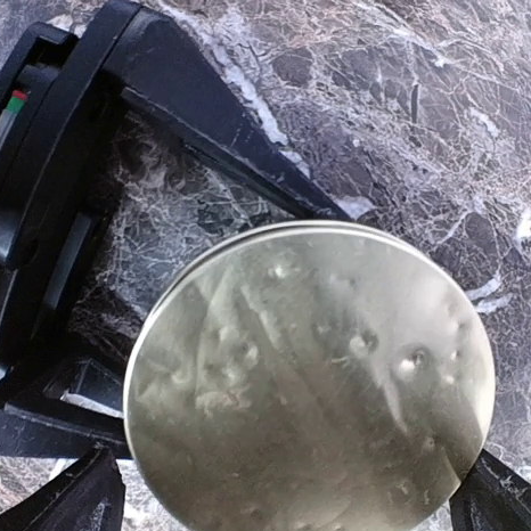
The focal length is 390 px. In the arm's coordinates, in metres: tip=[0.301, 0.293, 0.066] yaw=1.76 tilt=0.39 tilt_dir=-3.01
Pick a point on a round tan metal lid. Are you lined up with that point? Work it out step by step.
Round tan metal lid: at (309, 398)
Going straight down, the gripper lands at: (285, 472)
Error right in the image ≈ 0.005 m
Error up in the image ≈ 0.028 m
Image right, in the arm's axes = (cos(yaw), sin(yaw)) = (cos(1.76), sin(1.76)) = (-0.188, 0.982)
Image up, in the arm's axes = (-sin(yaw), cos(yaw)) = (-0.982, -0.188)
Move = error right * image right + error up * image up = 0.005 * (-0.188, 0.982) + 0.028 * (-0.982, -0.188) = (-0.028, 0.000) m
New position = tip + move = (0.301, 0.293) + (-0.028, 0.000) = (0.273, 0.293) m
Length of the move = sqrt((-0.028)^2 + 0.000^2) = 0.028 m
Lined up (within 0.02 m)? 0.028 >= 0.02, so no
